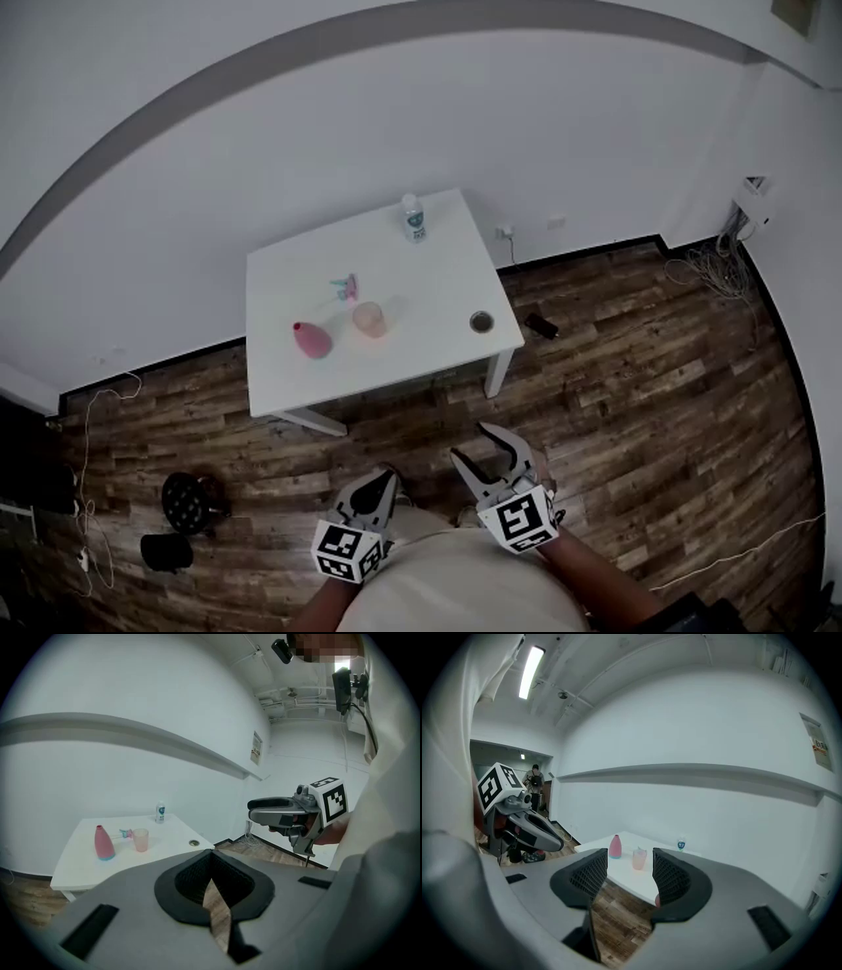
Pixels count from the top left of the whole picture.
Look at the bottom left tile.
Question: Need to know the nearer one: point (295,758) or the cup at (140,839). Answer in JSON.
Answer: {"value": "cup at (140,839)"}

Question: From this vantage point, how far off is point (229,748) (cm)? Answer in JSON.
Answer: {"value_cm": 113.9}

Question: How far is point (295,758) away from the cup at (140,839) (cm)? Answer in JSON.
Answer: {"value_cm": 273.5}

Question: From where this photo was taken, how far away is point (265,802) (cm)? Answer in JSON.
Answer: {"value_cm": 22.9}

